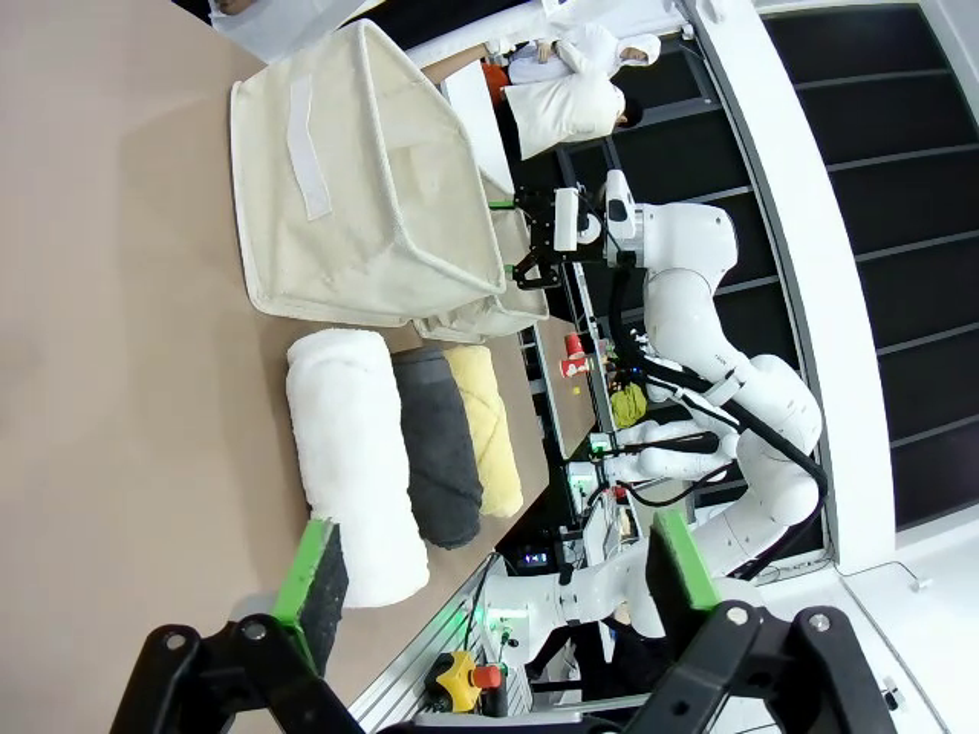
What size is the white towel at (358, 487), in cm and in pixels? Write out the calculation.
True size ~ 20.7 cm
Endpoints: (331, 328), (379, 606)
Apparent size = sqrt((379 - 331)**2 + (606 - 328)**2) = 282 px
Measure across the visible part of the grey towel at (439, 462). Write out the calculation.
True size ~ 20.3 cm
Endpoints: (416, 350), (457, 546)
Apparent size = sqrt((457 - 416)**2 + (546 - 350)**2) = 200 px
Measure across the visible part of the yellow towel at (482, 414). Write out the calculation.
True size ~ 21.7 cm
Endpoints: (467, 348), (505, 515)
Apparent size = sqrt((505 - 467)**2 + (515 - 348)**2) = 171 px
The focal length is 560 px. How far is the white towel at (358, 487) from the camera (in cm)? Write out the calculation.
Distance from the camera = focal length * true size / apparent size = 560 * 20.7 / 282 = 41.1 cm
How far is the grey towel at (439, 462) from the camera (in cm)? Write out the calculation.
Distance from the camera = focal length * true size / apparent size = 560 * 20.3 / 200 = 56.8 cm
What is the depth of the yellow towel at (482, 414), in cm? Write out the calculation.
Distance from the camera = focal length * true size / apparent size = 560 * 21.7 / 171 = 71.1 cm
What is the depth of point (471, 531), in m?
0.551
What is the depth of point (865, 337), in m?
3.335
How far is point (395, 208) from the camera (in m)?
0.363
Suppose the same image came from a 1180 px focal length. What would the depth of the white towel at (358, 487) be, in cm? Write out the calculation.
Distance from the camera = focal length * true size / apparent size = 1180 * 20.7 / 282 = 86.6 cm
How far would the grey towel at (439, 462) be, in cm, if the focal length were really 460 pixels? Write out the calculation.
Distance from the camera = focal length * true size / apparent size = 460 * 20.3 / 200 = 46.7 cm
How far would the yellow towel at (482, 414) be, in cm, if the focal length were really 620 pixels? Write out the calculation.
Distance from the camera = focal length * true size / apparent size = 620 * 21.7 / 171 = 78.7 cm
